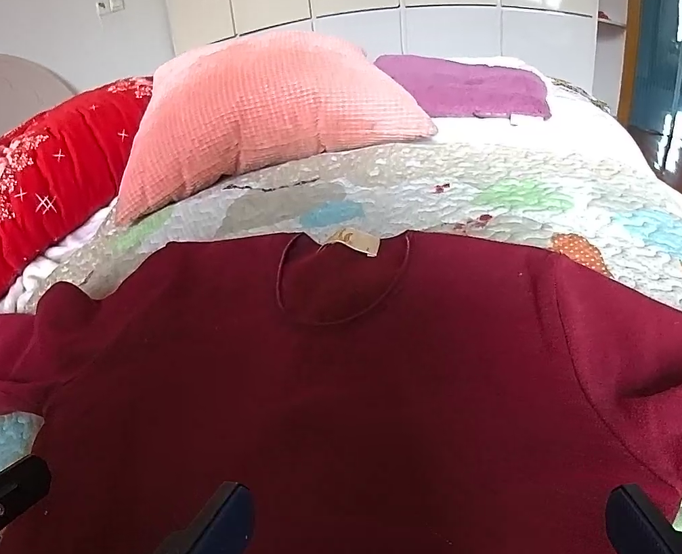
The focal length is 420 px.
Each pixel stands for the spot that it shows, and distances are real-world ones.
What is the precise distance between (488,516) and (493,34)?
6.392ft

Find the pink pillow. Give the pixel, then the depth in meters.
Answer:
(264,111), 0.468 meters

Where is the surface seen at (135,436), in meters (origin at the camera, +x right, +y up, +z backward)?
(-0.122, -0.082, -0.207)

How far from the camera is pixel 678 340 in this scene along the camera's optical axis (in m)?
0.181

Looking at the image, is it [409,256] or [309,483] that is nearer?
[309,483]

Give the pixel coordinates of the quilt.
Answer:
[556,205]

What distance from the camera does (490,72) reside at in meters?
0.752

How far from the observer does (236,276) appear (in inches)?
12.26

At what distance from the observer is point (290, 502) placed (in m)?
0.161

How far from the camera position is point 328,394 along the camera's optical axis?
0.209 meters

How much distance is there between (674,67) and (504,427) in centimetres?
307.9

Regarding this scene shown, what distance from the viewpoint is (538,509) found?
0.431ft

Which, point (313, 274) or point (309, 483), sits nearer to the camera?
point (309, 483)

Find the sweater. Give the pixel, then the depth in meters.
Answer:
(353,428), 0.188 meters

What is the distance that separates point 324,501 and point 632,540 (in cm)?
12.6

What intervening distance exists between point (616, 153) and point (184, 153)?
0.542 metres

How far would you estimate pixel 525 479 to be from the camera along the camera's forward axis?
0.144m

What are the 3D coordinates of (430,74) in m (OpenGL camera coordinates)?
(0.150, 0.401, -0.733)

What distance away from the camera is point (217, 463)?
18.5cm

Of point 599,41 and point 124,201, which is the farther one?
point 599,41
